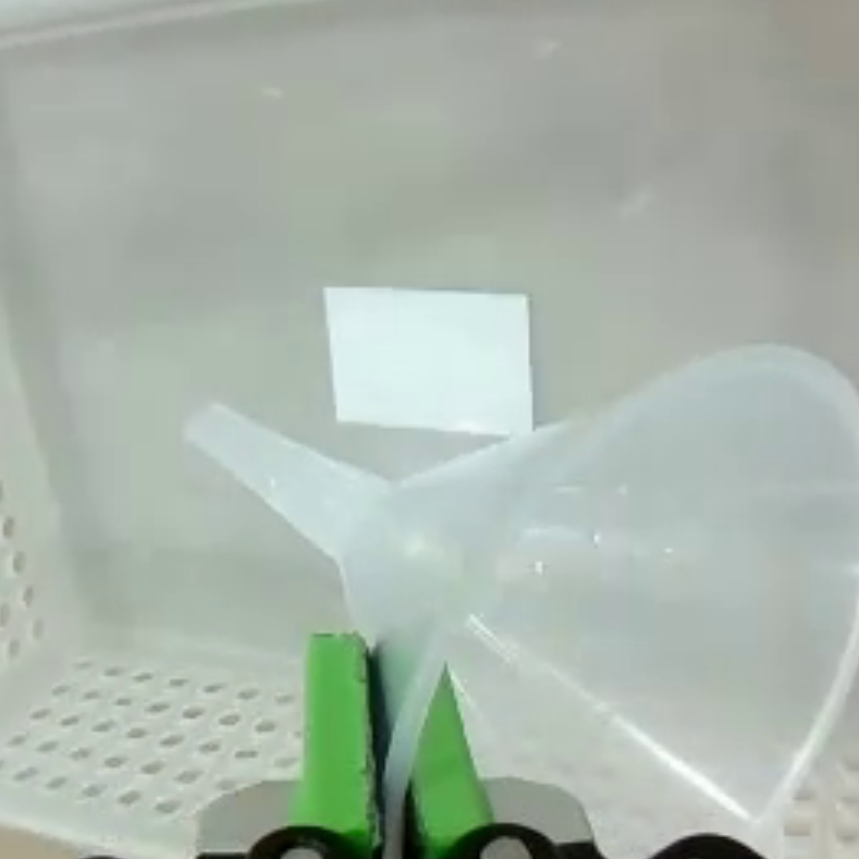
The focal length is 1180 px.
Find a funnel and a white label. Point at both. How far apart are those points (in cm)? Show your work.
Funnel: at (641, 579), depth ≈ 28.3 cm
White label: at (422, 357), depth ≈ 28.3 cm
Offset across the image ≈ 7.7 cm
Depth offset = 28.3 − 28.3 = 0.0 cm
Straight-line distance = √(offset across the image² + depth offset²) = √(7.7² + 0.0²) = 7.7 cm
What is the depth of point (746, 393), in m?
0.254
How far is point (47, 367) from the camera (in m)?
0.332
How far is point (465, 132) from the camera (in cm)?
25.6
